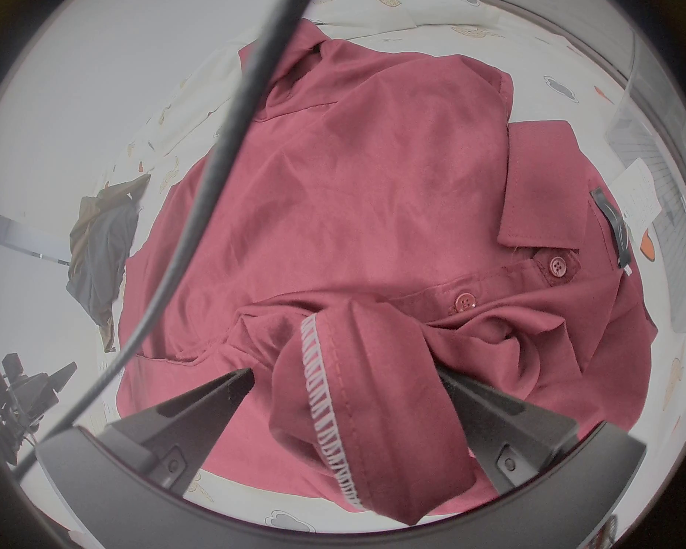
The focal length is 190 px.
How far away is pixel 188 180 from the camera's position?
169 mm

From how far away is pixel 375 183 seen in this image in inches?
4.21

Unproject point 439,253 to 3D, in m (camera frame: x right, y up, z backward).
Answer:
(0.050, 0.011, -0.094)

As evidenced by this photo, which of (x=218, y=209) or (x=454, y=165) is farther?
(x=218, y=209)

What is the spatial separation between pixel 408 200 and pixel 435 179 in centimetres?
2.0

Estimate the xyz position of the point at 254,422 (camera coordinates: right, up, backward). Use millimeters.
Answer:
(-59, -98, -101)

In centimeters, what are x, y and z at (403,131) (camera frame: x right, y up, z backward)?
(3.7, 8.6, -9.6)

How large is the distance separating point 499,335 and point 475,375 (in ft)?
0.081

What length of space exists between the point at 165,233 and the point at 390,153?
238 mm

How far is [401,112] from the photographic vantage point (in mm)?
92

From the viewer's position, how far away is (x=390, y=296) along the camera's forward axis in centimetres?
10.2

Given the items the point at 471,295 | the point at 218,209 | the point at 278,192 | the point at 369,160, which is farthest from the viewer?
the point at 218,209

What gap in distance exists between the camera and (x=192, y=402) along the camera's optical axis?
48mm

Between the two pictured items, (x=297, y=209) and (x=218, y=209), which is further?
(x=218, y=209)

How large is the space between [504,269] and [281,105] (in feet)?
0.769

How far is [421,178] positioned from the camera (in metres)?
0.098

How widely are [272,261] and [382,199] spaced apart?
8.1cm

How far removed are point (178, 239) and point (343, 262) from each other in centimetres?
19.7

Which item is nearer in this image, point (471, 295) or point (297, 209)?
point (471, 295)

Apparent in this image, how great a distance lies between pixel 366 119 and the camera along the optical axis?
0.101 meters

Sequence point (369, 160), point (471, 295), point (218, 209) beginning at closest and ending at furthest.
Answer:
point (471, 295), point (369, 160), point (218, 209)

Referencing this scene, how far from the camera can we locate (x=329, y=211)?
115 mm

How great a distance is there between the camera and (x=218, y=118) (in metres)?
0.258
